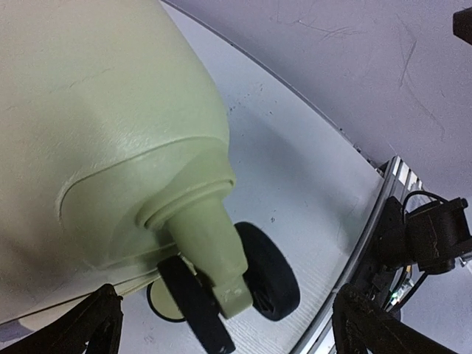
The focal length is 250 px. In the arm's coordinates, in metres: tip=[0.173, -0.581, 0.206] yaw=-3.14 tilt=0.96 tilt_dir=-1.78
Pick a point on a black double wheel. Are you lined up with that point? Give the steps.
Black double wheel: pixel (265, 273)
Going straight down, the gripper lands at: (224, 303)
Error right in the image ~ 0.014 m
Error up in the image ~ 0.013 m
Image right, in the arm's axes = (cos(yaw), sin(yaw)) = (cos(-3.14), sin(-3.14)) = (-1.000, -0.002)
Image up, in the arm's axes = (-sin(yaw), cos(yaw)) = (0.002, -1.000)
Move = error right * image right + error up * image up = 0.014 * (-1.000, -0.002) + 0.013 * (0.002, -1.000) = (-0.014, -0.013) m
Goal = tip + move = (0.173, -0.581) + (-0.014, -0.013) = (0.159, -0.594) m
Distance to move = sqrt((-0.014)**2 + (-0.013)**2) = 0.019 m
Lined up (within 0.02 m)? 0.019 < 0.02, so yes
